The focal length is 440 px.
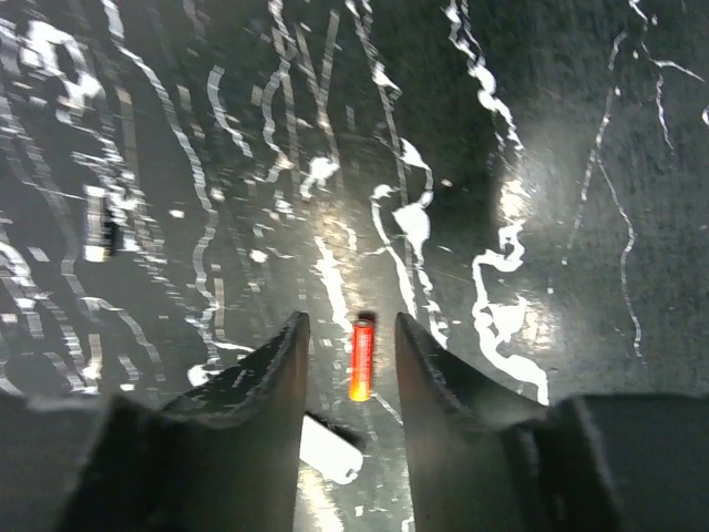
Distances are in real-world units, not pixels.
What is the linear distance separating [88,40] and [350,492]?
278mm

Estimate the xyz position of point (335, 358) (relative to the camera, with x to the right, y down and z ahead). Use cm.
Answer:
(-1.3, 4.6, 23.0)

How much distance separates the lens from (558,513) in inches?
1.56

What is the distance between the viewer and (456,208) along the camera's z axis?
0.190 meters

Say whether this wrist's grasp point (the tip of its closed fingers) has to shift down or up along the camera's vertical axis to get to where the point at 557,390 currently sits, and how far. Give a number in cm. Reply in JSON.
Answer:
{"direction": "down", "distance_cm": 3.8}

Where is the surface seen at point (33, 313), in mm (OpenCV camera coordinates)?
(-206, 27, 272)

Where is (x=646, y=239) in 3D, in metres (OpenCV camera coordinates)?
(0.118, -0.013, 0.176)

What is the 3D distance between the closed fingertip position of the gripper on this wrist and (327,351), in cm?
8.5

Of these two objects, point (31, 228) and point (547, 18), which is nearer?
point (547, 18)

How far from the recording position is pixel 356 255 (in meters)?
0.208

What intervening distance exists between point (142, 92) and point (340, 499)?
249 mm

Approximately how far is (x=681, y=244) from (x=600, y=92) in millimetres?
69

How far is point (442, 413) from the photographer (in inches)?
2.84

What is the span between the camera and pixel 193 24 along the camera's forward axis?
19.1cm

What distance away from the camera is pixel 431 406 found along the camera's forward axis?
82 mm

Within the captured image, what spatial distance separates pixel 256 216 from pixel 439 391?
0.509 ft

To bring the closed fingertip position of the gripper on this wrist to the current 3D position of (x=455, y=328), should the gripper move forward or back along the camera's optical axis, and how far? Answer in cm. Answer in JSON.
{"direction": "forward", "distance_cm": 5.9}

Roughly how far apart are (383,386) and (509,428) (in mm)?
191

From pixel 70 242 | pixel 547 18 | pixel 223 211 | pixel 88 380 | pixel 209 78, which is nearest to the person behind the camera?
pixel 547 18

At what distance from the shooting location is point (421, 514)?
0.098m

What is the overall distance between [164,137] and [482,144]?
0.151 m

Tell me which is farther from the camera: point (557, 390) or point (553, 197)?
point (557, 390)

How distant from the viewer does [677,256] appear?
175 mm

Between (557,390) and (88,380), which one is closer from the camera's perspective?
(557,390)

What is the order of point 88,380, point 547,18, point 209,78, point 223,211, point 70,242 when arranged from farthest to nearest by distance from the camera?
point 88,380
point 70,242
point 223,211
point 209,78
point 547,18

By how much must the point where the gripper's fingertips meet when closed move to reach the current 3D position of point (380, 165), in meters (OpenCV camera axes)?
(0.011, -0.066, 0.042)

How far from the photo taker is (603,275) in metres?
0.184
